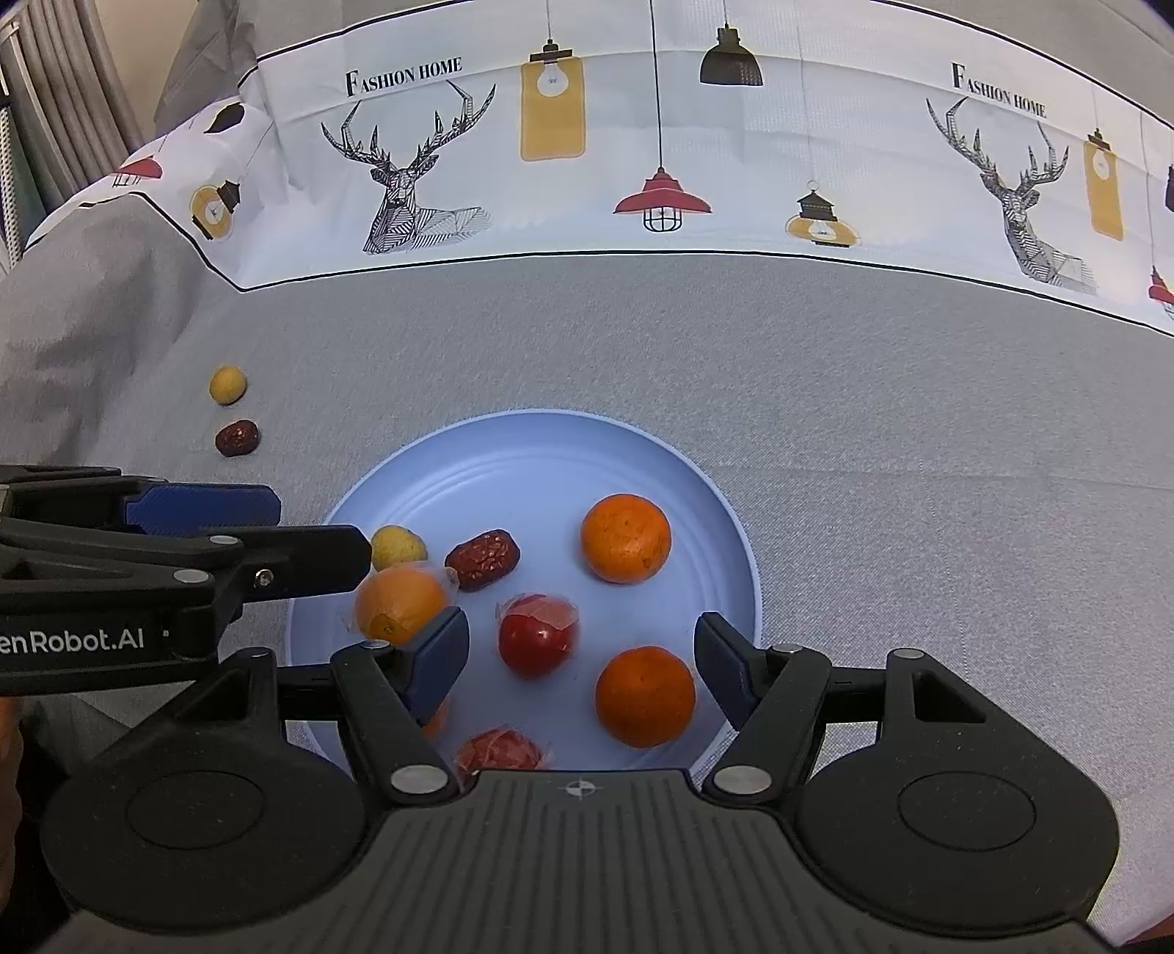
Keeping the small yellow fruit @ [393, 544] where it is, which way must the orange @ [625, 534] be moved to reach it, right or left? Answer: left
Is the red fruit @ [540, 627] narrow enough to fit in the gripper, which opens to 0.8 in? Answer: no
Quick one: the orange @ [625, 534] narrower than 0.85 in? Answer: no
